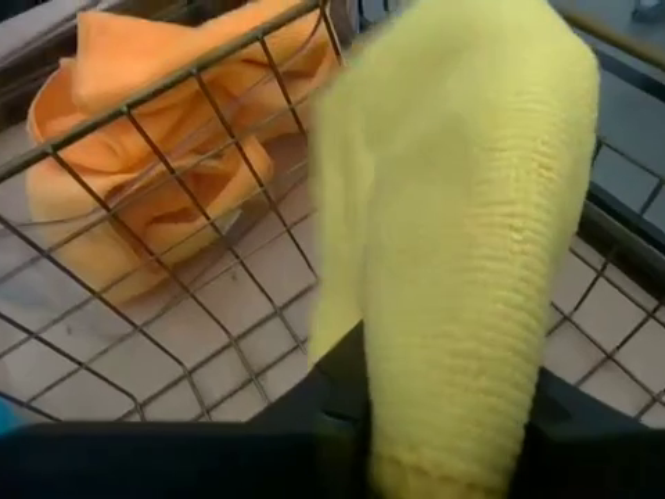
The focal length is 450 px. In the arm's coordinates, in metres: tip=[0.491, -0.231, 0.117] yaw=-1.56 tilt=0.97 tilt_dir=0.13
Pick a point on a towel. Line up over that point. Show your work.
Towel: pixel (464, 237)
Going straight down, the gripper lands at: (421, 328)
Offset right in the picture ≈ 0.011 m
Offset up in the picture ≈ -0.005 m (measured in the arm's xy plane; from this camera angle, the point appears above the landing spot)
Picture right, in the arm's axes = (cos(yaw), sin(yaw)) = (cos(-1.56), sin(-1.56)) = (0.011, -1.000)
Picture up, in the arm's axes = (-sin(yaw), cos(yaw)) = (1.000, 0.011)
Move = offset right * picture right + offset up * picture up = 0.011 * (0.011, -1.000) + (-0.005) * (1.000, 0.011) = (-0.005, -0.011) m
Goal = tip + move = (0.491, -0.231) + (-0.005, -0.011) = (0.486, -0.242) m
Length of the move = sqrt((-0.005)^2 + (-0.011)^2) = 0.012 m
Lined up before moving (within 0.02 m)? 0.012 < 0.02, so yes
